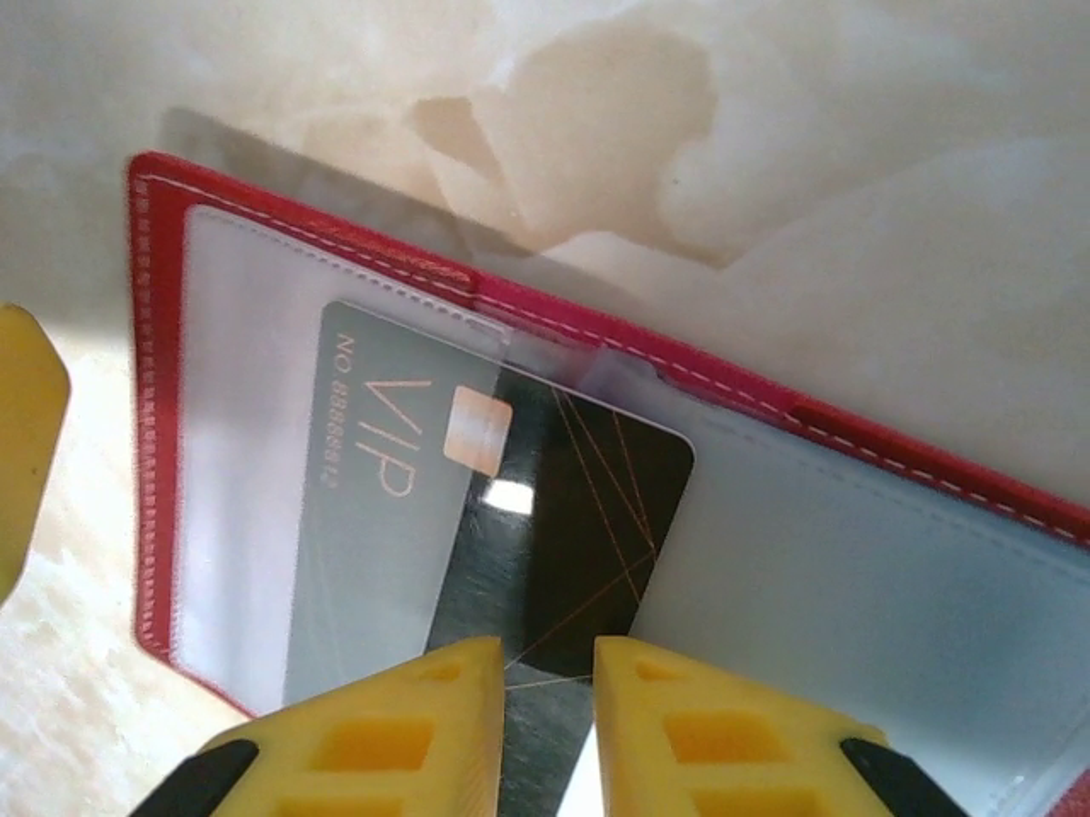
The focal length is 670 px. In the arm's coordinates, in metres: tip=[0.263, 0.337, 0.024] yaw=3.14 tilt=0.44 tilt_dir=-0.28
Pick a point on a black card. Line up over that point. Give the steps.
Black card: pixel (579, 511)
Going straight down, the gripper lands at: (556, 658)
Gap right in the picture ≈ 0.003 m
Gap up in the picture ≈ 0.023 m
Picture right, in the arm's axes = (cos(yaw), sin(yaw)) = (cos(3.14), sin(3.14)) = (-1.000, 0.002)
Picture up, in the arm's axes = (-sin(yaw), cos(yaw)) = (-0.002, -1.000)
Move = gap right × picture right + gap up × picture up = 0.003 × (-1.000, 0.002) + 0.023 × (-0.002, -1.000) = (-0.003, -0.023) m
Goal = tip + move = (0.263, 0.337) + (-0.003, -0.023) = (0.260, 0.314) m
Length of the move = √((-0.003)² + (-0.023)²) = 0.023 m
Already lined up (within 0.02 m)? 0.023 ≥ 0.02, so no
